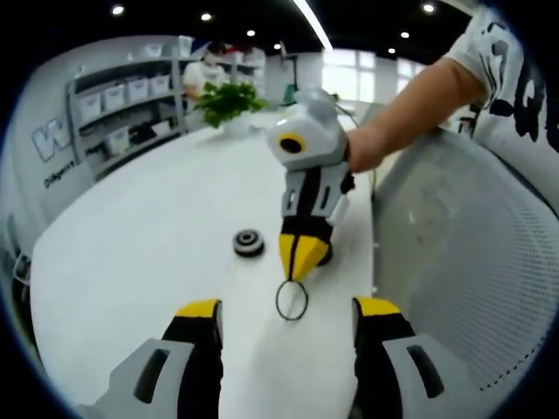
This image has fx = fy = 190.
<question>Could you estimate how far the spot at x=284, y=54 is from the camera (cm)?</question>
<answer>152.0 centimetres.</answer>
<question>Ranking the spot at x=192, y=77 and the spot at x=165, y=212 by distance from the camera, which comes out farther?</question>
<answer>The spot at x=192, y=77.</answer>
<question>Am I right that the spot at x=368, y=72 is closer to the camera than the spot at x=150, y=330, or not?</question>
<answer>No.</answer>
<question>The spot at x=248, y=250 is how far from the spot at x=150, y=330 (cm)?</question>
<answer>16.5 centimetres.</answer>
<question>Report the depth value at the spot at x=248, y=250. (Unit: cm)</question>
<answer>22.6 centimetres.</answer>
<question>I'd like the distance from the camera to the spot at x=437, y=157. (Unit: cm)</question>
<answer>20.8 centimetres.</answer>
